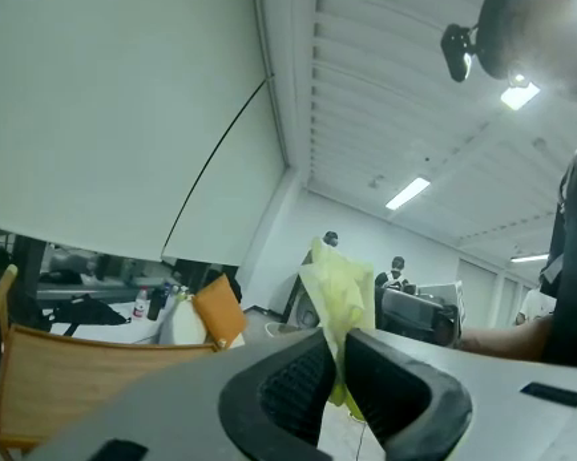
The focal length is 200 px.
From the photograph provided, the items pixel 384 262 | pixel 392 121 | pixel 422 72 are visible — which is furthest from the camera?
pixel 384 262

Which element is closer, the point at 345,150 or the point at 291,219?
the point at 345,150

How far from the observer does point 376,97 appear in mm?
1718

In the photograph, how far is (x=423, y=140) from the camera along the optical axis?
187.2 cm

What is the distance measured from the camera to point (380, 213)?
3930 mm

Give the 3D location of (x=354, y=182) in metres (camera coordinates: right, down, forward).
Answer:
(1.205, -0.908, 3.550)

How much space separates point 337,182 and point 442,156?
2126 millimetres

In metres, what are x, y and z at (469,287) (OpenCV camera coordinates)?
(4.302, 1.427, 3.508)

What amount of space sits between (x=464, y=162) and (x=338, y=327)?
98.98 inches

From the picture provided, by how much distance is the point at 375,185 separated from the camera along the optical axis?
272.5 centimetres

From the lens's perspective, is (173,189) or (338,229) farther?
(338,229)

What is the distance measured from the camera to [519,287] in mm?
3200

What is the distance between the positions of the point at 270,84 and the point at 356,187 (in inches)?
99.46

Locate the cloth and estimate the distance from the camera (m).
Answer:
[341,290], 0.106 m

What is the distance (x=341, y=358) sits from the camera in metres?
0.10

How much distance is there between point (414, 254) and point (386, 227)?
0.89 meters

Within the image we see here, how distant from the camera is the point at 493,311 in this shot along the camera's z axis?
10.536 feet

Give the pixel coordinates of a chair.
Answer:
[79, 380]

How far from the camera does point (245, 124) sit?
1773mm
